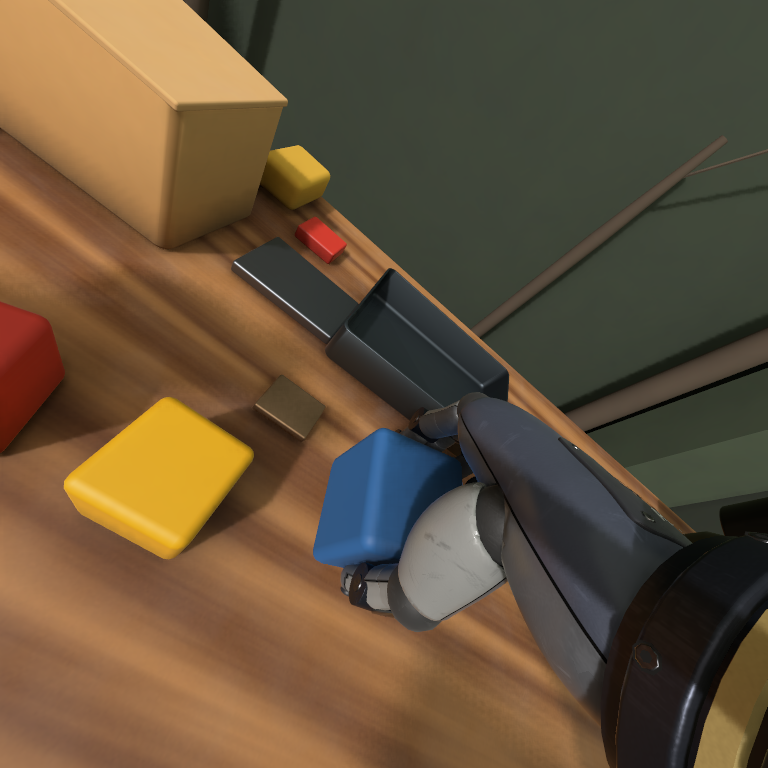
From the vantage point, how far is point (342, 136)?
197.4cm

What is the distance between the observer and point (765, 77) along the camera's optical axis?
1336 millimetres

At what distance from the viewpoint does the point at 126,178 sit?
0.786 ft

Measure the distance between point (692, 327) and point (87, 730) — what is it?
290.8cm

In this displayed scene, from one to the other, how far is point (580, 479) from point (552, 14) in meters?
2.272

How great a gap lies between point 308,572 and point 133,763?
0.107 meters

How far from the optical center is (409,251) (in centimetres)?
230.5

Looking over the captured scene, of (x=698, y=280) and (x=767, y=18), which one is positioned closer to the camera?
(x=767, y=18)

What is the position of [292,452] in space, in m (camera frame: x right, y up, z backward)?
(-0.075, -0.057, -0.257)

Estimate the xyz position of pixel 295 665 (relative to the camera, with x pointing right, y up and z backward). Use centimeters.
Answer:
(-5.5, -17.4, -19.2)

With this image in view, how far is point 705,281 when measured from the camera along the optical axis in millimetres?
1854

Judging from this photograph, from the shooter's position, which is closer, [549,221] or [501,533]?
[501,533]

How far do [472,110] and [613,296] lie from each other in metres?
1.430

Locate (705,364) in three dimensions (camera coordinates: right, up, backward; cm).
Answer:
(179.6, 10.9, -173.8)

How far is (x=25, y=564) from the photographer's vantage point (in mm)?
153

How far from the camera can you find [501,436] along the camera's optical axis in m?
0.104

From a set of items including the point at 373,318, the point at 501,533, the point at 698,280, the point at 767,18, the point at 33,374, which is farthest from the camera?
the point at 698,280

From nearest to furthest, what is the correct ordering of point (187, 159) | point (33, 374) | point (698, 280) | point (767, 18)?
point (33, 374) → point (187, 159) → point (767, 18) → point (698, 280)

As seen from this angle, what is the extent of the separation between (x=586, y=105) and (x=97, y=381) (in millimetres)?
2279

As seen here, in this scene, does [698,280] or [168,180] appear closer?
[168,180]

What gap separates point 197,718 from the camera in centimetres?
16.0

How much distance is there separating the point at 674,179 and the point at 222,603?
7.477 ft

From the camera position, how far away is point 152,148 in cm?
21.7
